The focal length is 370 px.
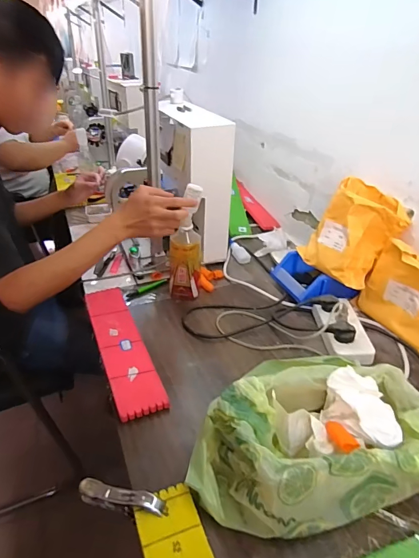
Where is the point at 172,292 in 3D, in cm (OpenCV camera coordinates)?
(-8.5, 2.9, 83.0)

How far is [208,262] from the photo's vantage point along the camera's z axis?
3.025 ft

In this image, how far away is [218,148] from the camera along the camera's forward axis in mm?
786

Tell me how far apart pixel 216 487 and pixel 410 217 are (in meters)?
0.582

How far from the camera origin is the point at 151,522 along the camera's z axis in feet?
1.463

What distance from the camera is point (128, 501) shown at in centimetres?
46.6

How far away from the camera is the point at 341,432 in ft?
1.606

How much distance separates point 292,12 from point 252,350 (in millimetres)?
846

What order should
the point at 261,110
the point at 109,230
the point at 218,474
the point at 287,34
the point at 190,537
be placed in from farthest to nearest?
1. the point at 261,110
2. the point at 287,34
3. the point at 109,230
4. the point at 218,474
5. the point at 190,537

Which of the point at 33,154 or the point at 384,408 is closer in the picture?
the point at 384,408

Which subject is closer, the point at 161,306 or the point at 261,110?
the point at 161,306

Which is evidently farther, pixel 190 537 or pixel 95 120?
pixel 95 120

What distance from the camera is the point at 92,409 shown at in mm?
1057

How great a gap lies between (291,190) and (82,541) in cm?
106.6

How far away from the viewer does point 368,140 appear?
0.811 meters

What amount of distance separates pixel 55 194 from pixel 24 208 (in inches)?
3.79

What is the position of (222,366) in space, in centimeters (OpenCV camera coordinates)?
(2.0, 15.6, 67.4)

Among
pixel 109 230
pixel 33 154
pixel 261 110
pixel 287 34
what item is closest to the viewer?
pixel 109 230

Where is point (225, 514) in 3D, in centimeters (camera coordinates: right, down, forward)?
(1.8, 28.1, 45.3)

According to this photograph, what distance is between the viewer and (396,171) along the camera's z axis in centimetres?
75.5

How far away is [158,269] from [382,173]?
20.57 inches

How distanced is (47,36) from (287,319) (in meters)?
0.795

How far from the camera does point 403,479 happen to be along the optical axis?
1.590 feet
